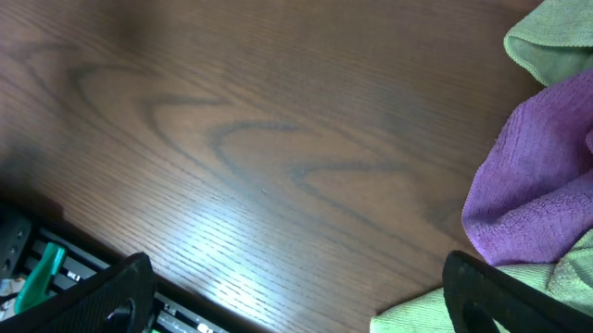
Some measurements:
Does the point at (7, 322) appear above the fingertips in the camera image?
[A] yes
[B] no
[B] no

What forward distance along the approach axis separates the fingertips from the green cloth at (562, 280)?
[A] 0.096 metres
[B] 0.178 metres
[A] 0.096 metres

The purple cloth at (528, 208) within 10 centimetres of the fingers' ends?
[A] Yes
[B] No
[B] No

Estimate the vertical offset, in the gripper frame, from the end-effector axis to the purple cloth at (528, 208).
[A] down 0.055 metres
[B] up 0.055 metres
[A] down 0.055 metres

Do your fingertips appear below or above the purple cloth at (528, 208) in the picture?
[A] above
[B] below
[B] below

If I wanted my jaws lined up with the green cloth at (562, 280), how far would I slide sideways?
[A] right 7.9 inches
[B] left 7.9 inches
[A] right 7.9 inches

